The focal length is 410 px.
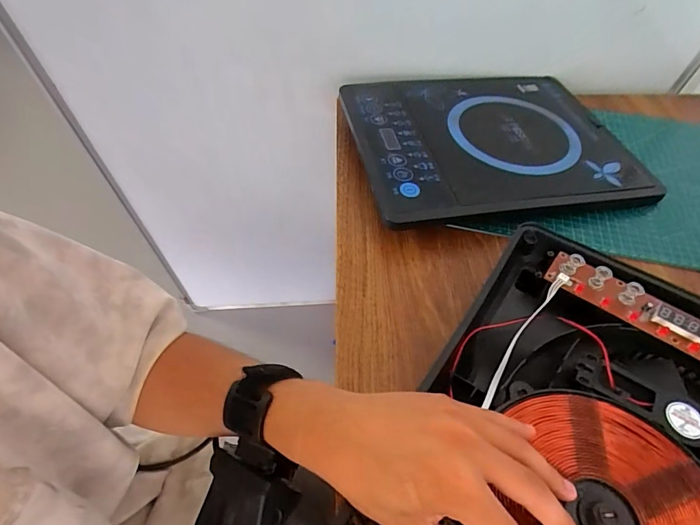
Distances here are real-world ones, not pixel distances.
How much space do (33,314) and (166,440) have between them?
9.41 inches

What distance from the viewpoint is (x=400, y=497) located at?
216 millimetres

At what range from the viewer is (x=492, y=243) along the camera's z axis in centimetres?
45.0

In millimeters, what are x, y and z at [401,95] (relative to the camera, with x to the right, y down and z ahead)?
(73, -234, 574)

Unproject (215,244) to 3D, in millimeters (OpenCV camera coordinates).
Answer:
(-365, -50, 1110)

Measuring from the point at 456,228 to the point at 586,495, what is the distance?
0.900 ft

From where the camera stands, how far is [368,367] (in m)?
0.357

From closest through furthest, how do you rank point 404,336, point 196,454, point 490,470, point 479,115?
point 490,470 < point 404,336 < point 196,454 < point 479,115

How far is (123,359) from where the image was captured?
12.24 inches

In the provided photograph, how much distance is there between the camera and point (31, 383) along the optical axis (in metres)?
0.235

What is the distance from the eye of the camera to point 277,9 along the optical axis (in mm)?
433

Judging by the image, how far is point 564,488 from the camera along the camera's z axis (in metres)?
0.245

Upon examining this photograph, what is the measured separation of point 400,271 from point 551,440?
0.200 m

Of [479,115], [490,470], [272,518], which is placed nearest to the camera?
[490,470]

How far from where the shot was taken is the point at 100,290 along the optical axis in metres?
0.322

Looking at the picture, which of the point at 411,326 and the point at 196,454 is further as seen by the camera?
the point at 196,454

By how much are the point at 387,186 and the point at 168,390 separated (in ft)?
0.968

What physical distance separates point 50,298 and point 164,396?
0.333 feet

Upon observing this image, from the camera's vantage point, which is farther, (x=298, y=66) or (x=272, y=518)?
(x=298, y=66)

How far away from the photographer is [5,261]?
0.790 feet

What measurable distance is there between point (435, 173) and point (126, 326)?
34.4cm

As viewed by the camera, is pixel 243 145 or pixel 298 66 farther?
pixel 243 145

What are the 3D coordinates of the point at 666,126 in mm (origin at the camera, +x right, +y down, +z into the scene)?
(474, -204, 610)
